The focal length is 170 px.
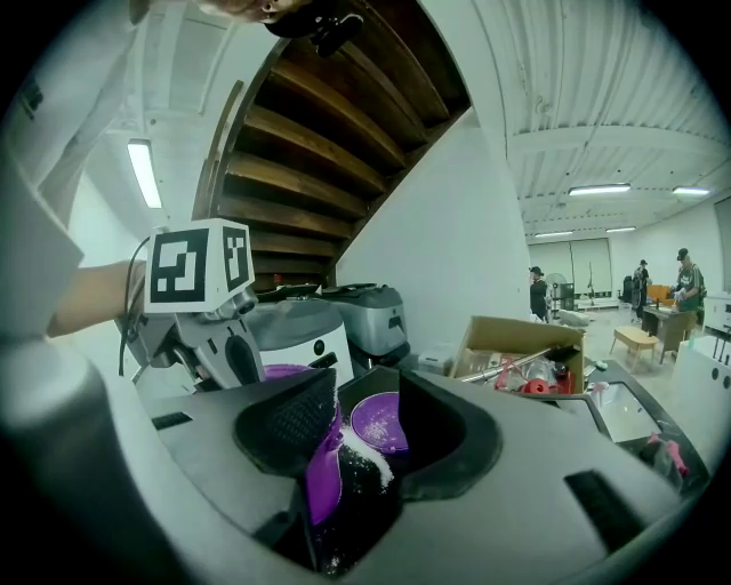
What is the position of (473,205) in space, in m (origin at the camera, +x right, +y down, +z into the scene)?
(0.818, -0.627, 1.125)

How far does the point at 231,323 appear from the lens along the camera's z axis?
150 millimetres

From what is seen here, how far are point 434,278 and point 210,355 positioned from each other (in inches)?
56.85

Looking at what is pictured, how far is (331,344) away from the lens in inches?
24.62

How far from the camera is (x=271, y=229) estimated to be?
1.243 meters

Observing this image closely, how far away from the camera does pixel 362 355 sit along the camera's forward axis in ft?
3.391

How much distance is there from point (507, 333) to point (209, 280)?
95.2 cm

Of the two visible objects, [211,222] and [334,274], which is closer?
[211,222]

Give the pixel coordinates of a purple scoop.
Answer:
(321, 465)

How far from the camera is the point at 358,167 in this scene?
114.1cm

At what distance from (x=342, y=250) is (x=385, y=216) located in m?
0.599

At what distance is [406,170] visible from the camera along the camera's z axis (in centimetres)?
130.9

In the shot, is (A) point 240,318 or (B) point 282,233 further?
(B) point 282,233

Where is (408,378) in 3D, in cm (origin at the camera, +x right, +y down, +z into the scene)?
(2.4, 5.2, 9.0)

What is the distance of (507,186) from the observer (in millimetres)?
1015

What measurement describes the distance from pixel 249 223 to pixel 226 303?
1.266m

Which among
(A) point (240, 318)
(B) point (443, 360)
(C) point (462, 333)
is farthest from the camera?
(C) point (462, 333)

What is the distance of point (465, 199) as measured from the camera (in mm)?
1143
